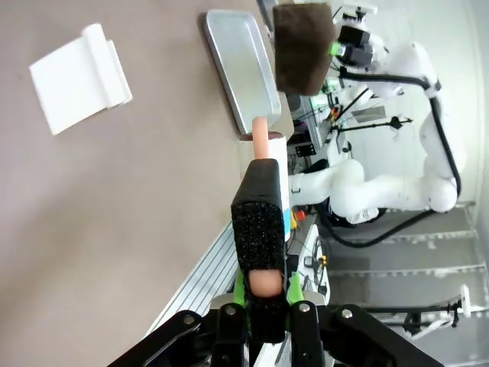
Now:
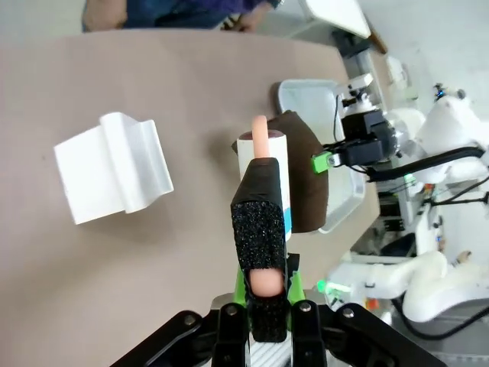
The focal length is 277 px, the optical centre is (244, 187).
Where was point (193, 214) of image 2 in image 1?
[149, 121]
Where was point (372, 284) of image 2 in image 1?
[298, 189]
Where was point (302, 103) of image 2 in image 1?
[222, 30]
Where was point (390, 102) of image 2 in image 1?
hidden
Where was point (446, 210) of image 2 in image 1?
[354, 135]
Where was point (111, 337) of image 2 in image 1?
[97, 246]
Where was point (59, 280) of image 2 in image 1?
[43, 194]
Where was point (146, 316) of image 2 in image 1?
[123, 219]
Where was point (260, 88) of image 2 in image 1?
[190, 17]
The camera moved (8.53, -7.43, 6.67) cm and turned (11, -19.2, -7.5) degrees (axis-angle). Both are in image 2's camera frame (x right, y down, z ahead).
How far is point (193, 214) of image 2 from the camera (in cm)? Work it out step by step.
In image 1: (149, 121)
Lens distortion: too large to triangulate
Depth by eye ≈ 42.7 cm
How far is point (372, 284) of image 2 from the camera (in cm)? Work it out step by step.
In image 1: (298, 189)
Lens distortion: too large to triangulate
Depth by eye ≈ 77.6 cm
